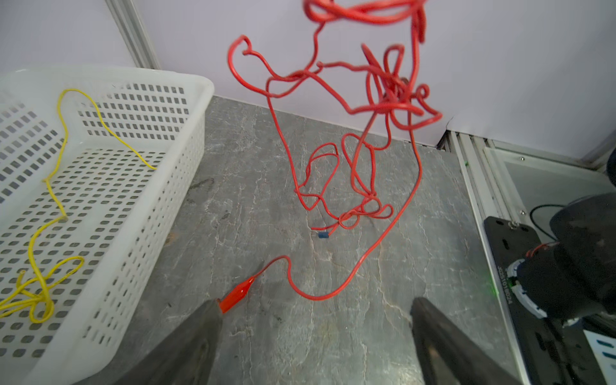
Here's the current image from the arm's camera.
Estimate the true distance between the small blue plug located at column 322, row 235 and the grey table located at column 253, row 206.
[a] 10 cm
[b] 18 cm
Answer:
a
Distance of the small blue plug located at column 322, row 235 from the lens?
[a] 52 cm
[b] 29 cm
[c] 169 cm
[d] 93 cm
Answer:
b
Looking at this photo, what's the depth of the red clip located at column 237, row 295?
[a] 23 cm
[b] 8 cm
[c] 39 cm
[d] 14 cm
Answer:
a
